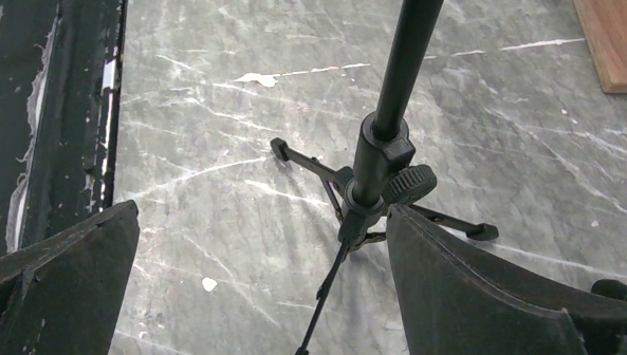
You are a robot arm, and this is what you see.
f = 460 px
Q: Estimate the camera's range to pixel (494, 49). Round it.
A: approx. 41 centimetres
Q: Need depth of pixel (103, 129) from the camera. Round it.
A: approx. 37 centimetres
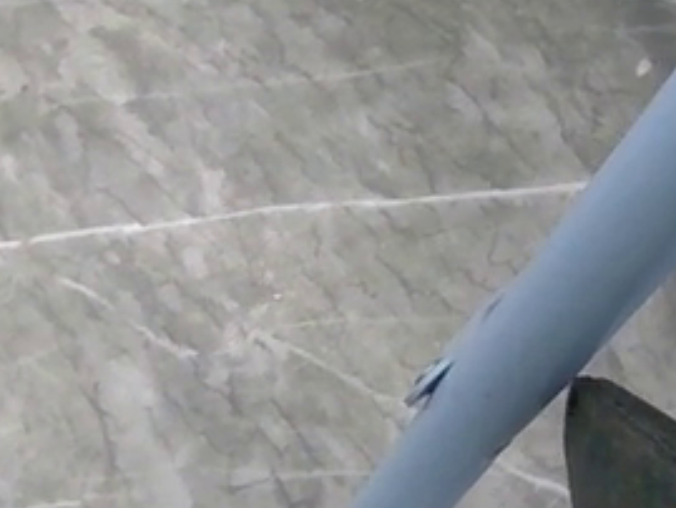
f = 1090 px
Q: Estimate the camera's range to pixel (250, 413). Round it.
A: approx. 30 centimetres
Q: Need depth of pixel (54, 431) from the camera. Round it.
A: approx. 30 centimetres
